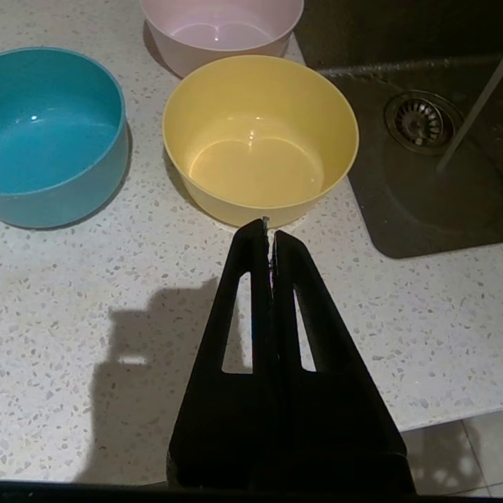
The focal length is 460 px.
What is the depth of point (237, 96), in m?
0.333
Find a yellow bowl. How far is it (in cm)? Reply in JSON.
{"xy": [259, 139], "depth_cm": 34.0}
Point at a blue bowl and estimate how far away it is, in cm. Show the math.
Pixel: (28, 132)
Edges: (21, 48), (33, 229)
Span in the image = sqrt((33 - 21)^2 + (229 - 48)^2) = 181 px
Actual span ≈ 12.3 cm
Distance = focal length * actual span / span in the image = 460 * 12.3 / 181 = 31.3 cm
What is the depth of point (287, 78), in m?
0.314
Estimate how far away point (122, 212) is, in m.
0.315
